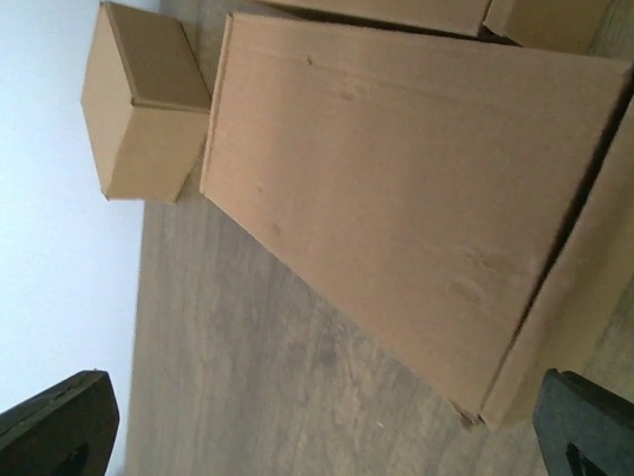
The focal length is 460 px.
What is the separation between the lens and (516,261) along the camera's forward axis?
4.33 inches

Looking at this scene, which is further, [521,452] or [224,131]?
[224,131]

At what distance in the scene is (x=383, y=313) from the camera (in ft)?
0.478

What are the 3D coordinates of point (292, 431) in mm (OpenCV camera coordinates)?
(-15, 117, 277)

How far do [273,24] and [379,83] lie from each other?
0.070 metres

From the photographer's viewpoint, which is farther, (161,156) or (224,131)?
(161,156)

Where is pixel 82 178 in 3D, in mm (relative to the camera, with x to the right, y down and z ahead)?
(-234, -59, 457)

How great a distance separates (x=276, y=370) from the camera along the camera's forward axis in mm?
288

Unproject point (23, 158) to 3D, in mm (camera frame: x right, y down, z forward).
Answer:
(-270, -73, 419)

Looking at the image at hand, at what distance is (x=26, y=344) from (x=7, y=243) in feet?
0.367

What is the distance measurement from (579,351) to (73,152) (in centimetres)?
45.5

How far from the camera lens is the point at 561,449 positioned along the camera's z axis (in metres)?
0.087

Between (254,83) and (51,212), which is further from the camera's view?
(51,212)

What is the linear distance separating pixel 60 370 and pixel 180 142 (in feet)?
1.065

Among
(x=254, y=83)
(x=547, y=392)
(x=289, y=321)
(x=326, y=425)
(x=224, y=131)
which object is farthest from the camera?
(x=289, y=321)

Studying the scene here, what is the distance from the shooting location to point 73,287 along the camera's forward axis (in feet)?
1.591

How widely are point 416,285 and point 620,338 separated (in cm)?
6.6

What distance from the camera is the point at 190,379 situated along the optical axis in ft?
1.287

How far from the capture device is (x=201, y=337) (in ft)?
1.221

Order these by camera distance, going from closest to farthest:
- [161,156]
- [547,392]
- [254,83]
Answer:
[547,392] → [254,83] → [161,156]

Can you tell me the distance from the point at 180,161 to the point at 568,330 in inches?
12.19

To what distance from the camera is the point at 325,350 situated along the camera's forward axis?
0.250 m

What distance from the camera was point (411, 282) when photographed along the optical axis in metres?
0.137
